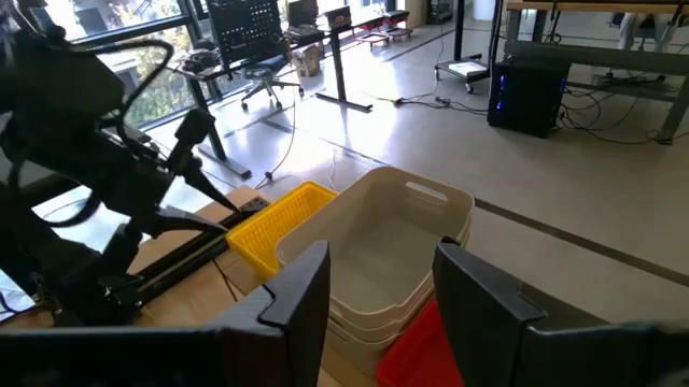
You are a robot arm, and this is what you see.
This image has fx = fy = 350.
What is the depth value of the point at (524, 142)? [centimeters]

It's about 258.6 cm away.

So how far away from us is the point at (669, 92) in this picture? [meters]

Roughly 2.535 m from the viewpoint.

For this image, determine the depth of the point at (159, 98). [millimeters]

It's roughly 3409 mm from the lens.

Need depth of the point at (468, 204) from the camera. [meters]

0.389 m from the camera.

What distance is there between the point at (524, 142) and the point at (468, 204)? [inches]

That's roughly 99.2 in.

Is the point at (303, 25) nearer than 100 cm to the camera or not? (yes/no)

No.

